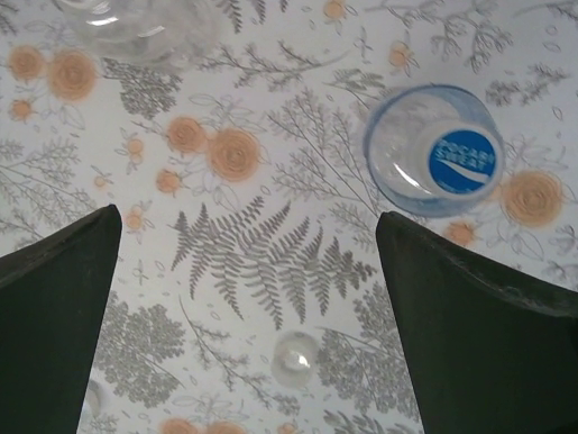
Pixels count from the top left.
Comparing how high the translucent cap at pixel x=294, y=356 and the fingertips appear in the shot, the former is lower.
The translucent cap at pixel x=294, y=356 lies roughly 23.9 centimeters from the fingertips.
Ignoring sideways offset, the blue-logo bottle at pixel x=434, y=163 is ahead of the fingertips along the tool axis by 2.6 centimeters.
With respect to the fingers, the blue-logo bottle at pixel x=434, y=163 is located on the right.
